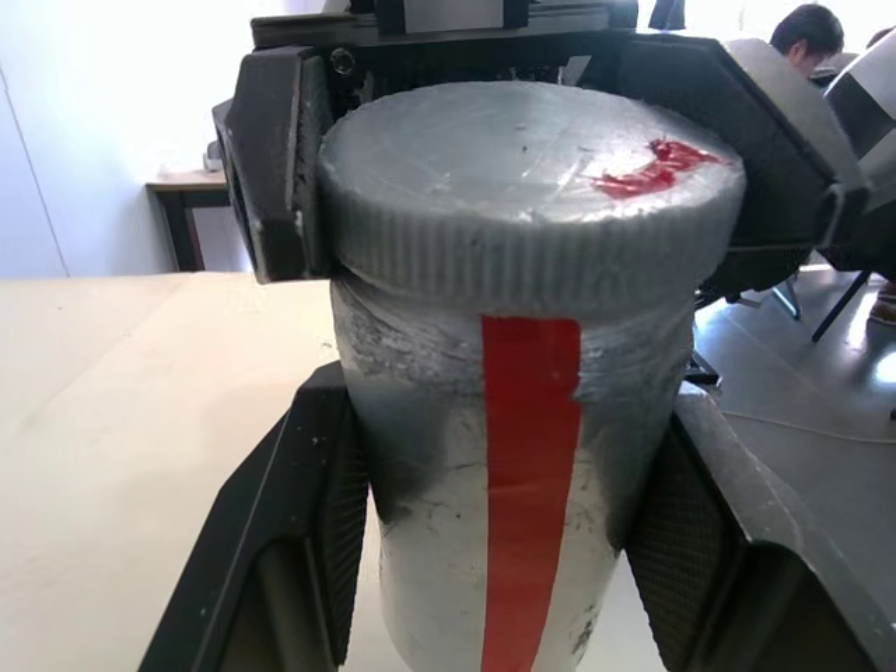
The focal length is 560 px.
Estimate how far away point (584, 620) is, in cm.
8.8
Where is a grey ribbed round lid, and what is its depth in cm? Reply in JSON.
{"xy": [562, 241], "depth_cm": 5.2}
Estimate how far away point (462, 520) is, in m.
0.07
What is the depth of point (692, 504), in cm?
6.4
